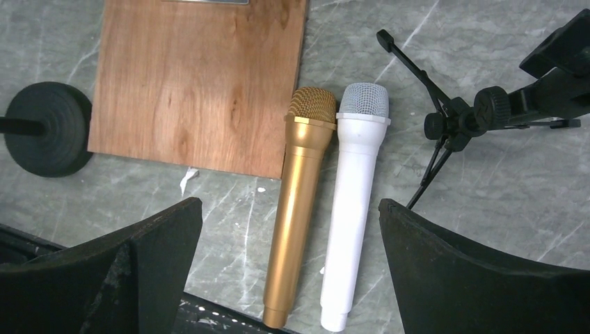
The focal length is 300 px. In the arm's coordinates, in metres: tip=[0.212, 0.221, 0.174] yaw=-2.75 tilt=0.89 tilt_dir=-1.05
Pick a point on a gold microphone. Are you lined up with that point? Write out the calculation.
Gold microphone: pixel (299, 202)
Going straight down, the gripper lands at: (319, 187)
Offset right in the image: about -0.018 m
Offset up in the image: about -0.014 m
Image right, in the arm's axes = (cos(yaw), sin(yaw)) = (cos(-2.75), sin(-2.75)) = (-0.924, -0.382)
Image up, in the arm's axes = (-sin(yaw), cos(yaw)) = (0.382, -0.924)
Move = offset right * image right + offset up * image up = -0.018 * (-0.924, -0.382) + (-0.014) * (0.382, -0.924) = (0.011, 0.020) m
Goal = tip + move = (0.212, 0.221) + (0.011, 0.020) = (0.223, 0.241) m
Length of the move = sqrt(0.011^2 + 0.020^2) = 0.023 m
Lined up (within 0.02 m)? 0.023 >= 0.02, so no
